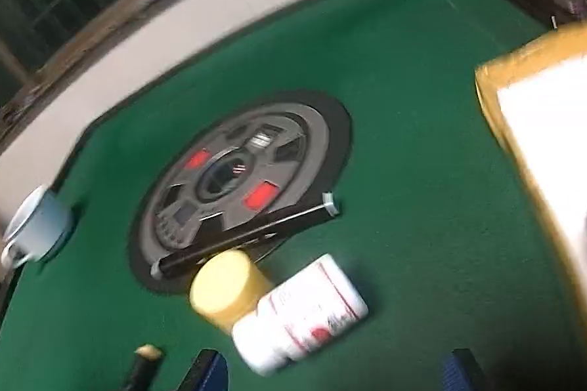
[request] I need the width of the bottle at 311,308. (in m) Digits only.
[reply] 0.036
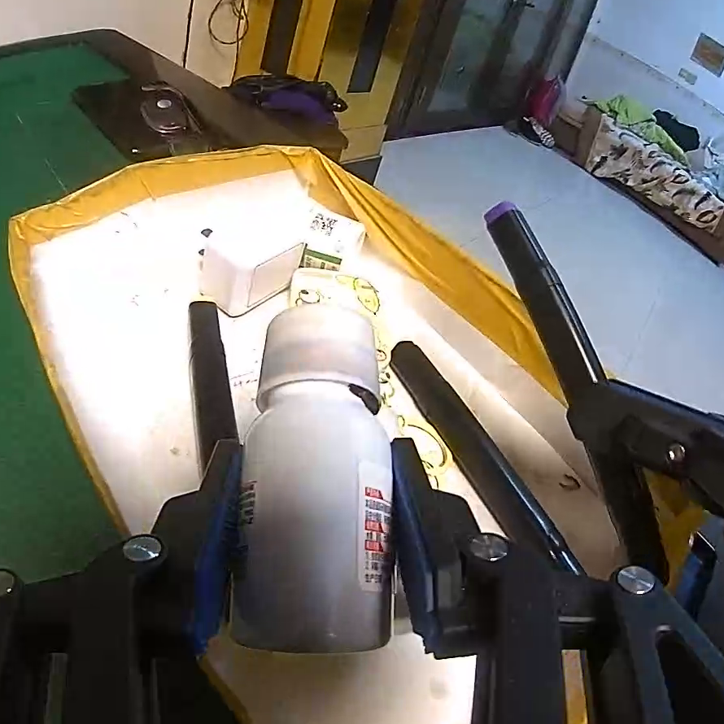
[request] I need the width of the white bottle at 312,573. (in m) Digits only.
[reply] 0.030
